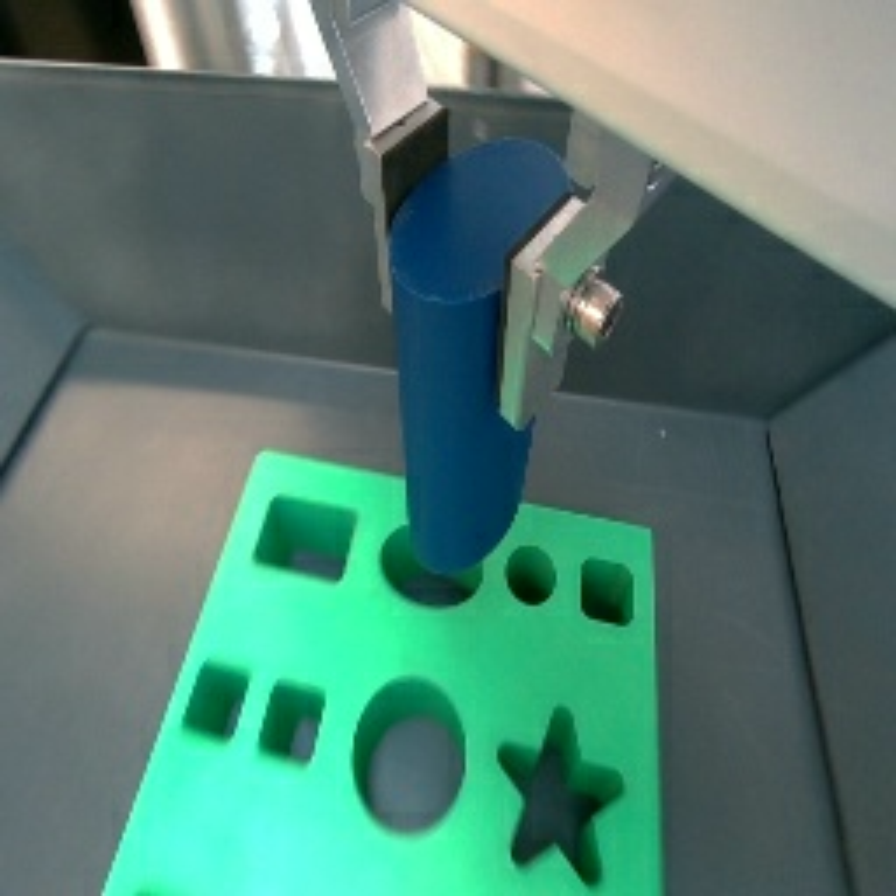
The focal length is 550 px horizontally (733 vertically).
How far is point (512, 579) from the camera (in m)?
0.311
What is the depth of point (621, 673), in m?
0.263
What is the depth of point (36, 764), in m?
0.296
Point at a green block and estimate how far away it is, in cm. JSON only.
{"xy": [309, 642], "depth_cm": 27.4}
